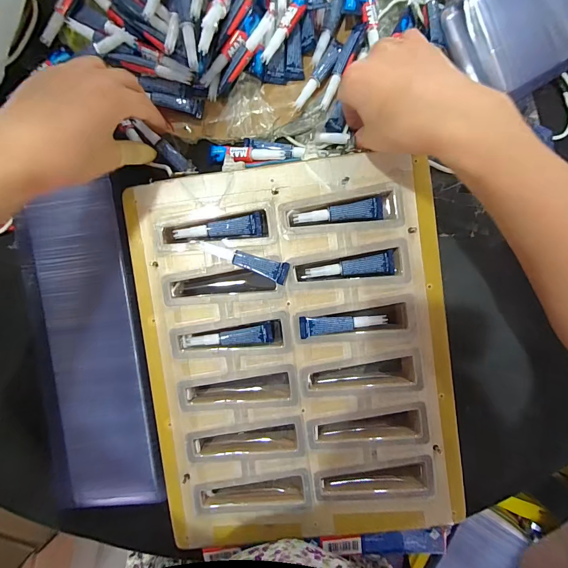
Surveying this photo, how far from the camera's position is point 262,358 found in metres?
0.290

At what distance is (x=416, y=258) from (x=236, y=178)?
0.577ft

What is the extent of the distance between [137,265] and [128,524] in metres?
0.300

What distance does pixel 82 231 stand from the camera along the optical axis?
306 mm

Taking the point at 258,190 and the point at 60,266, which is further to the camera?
the point at 60,266

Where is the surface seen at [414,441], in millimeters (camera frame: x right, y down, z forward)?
(120, 145, 289)

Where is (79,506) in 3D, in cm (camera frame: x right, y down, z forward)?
(-20.9, 22.8, 32.2)

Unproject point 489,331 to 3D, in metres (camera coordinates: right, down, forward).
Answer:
(0.210, 0.049, 0.322)

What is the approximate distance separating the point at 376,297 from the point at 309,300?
2.37 inches

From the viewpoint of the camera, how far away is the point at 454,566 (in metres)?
0.567

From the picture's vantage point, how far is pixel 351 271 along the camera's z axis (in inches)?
11.13

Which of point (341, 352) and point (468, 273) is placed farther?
point (468, 273)

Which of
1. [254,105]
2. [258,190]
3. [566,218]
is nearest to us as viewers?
[566,218]

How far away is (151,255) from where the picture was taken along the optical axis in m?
0.288

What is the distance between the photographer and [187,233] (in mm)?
289

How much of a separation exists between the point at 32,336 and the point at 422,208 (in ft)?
1.290

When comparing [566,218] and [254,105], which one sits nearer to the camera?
[566,218]

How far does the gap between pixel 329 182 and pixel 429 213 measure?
93 millimetres

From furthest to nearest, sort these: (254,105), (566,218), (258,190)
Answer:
(254,105) → (258,190) → (566,218)

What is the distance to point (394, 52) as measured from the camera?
21.2cm

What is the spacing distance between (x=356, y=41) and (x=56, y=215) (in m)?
0.325

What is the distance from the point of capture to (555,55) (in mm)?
275

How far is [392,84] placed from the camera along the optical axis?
0.656 feet
